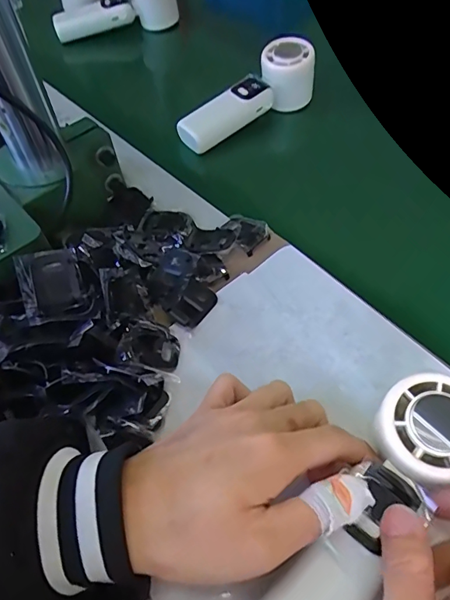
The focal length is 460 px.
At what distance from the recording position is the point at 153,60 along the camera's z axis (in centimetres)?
67.7

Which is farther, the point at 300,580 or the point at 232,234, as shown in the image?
the point at 232,234

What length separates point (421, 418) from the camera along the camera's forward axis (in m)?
0.242

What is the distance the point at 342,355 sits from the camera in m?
0.326

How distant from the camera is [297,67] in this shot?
0.477 m

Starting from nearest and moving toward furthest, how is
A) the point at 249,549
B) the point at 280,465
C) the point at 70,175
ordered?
the point at 249,549
the point at 280,465
the point at 70,175

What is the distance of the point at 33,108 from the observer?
1.127ft

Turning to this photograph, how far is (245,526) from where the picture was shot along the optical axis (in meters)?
0.206

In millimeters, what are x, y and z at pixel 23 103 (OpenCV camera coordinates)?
(-149, -145, 338)

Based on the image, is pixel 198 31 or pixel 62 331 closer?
pixel 62 331

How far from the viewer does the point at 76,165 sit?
374 mm

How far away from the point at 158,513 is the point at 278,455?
2.45 inches

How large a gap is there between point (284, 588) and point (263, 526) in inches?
2.05

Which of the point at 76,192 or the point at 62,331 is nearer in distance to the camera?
the point at 62,331

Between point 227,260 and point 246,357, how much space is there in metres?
0.092

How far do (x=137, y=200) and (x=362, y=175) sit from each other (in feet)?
1.064

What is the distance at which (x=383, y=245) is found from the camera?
0.656 m

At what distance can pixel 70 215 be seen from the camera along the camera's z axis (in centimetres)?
38.3

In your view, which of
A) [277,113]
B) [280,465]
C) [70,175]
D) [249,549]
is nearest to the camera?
[249,549]

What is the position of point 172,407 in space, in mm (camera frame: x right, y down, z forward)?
(-35, 72, 309)

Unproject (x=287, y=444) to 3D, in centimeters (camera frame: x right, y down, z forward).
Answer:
(3.1, 7.3, 23.2)

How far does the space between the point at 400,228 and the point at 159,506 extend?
1.810 ft
